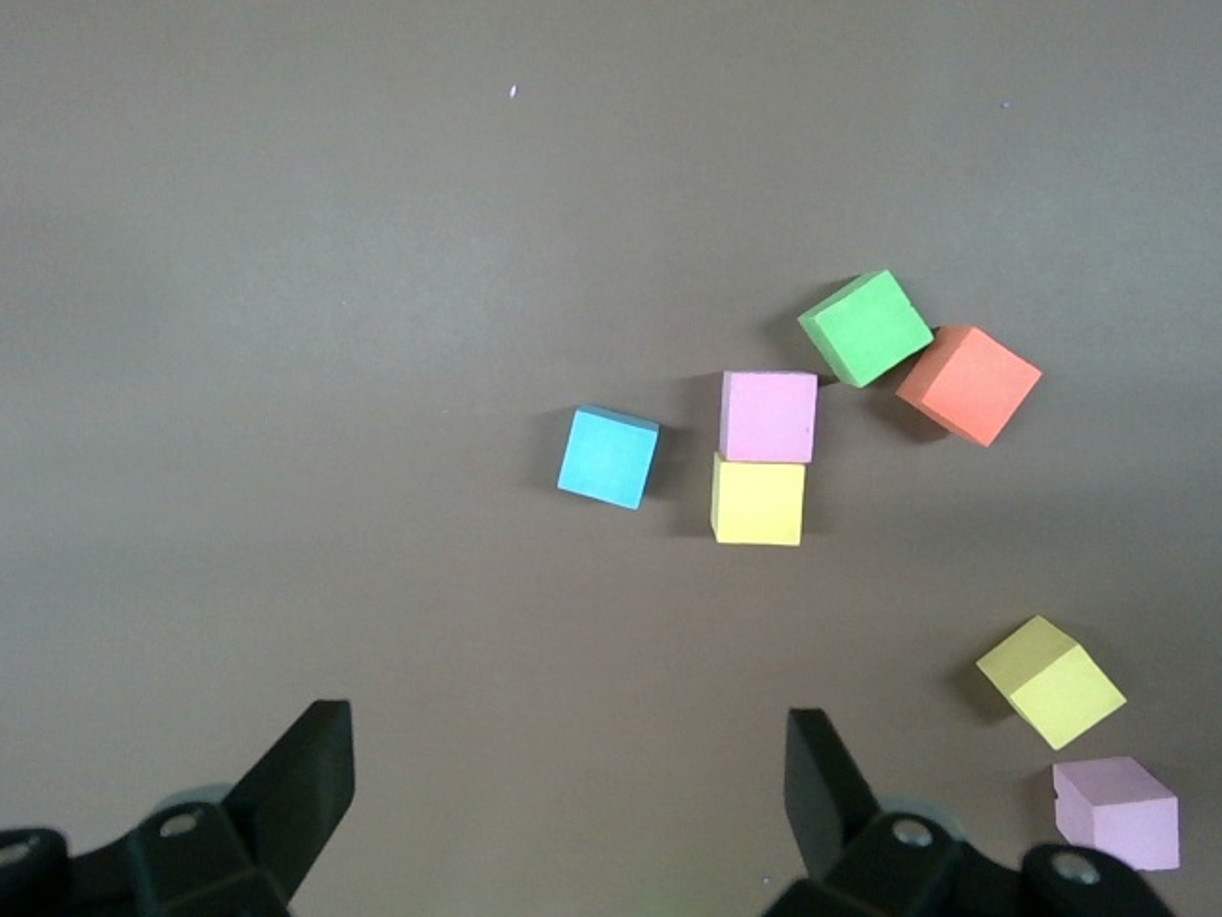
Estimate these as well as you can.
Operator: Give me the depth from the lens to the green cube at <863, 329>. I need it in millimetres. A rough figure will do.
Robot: Approximately 509 millimeters
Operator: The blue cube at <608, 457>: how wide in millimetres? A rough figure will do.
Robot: Approximately 60 millimeters
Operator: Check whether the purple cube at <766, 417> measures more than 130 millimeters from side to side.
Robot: No
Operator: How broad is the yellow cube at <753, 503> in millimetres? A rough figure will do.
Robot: Approximately 64 millimeters
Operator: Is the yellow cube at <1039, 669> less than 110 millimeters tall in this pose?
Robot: Yes
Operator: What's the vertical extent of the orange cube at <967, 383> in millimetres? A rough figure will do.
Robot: Approximately 59 millimeters
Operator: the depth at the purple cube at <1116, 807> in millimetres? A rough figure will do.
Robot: Approximately 557 millimeters
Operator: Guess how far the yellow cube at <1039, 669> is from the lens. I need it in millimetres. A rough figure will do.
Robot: Approximately 548 millimeters
